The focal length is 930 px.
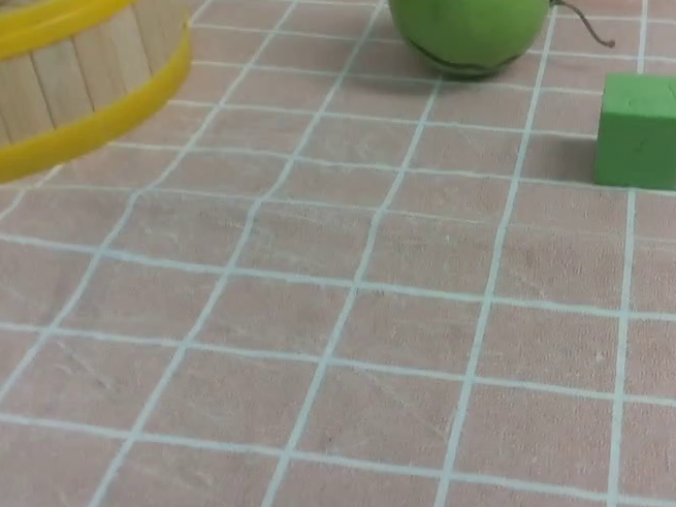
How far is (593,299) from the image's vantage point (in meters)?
0.32

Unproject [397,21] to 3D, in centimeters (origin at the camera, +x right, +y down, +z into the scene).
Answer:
(2.9, -11.1, 45.1)

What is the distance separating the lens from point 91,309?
0.35m

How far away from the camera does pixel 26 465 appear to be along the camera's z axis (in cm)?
29.7

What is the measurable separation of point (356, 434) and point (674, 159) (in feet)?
0.57

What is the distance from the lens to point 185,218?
0.39 meters

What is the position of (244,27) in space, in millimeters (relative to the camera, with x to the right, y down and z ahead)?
(-50, -122, 521)

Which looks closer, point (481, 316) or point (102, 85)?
point (481, 316)

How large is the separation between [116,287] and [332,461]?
0.399 feet

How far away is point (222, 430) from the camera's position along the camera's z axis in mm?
298

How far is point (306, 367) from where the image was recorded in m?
0.32

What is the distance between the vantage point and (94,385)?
0.32 metres

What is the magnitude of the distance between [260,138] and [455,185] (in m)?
0.10

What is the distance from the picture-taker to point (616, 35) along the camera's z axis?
47.5 cm

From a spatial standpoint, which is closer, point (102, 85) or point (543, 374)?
point (543, 374)

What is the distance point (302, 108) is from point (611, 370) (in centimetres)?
21.3

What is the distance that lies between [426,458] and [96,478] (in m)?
0.10

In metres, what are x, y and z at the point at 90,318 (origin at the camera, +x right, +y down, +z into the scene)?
(-0.088, 0.024, 0.347)

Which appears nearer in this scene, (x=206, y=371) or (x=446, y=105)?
(x=206, y=371)

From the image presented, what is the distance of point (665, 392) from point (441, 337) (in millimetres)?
77

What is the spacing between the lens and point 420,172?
39.7cm
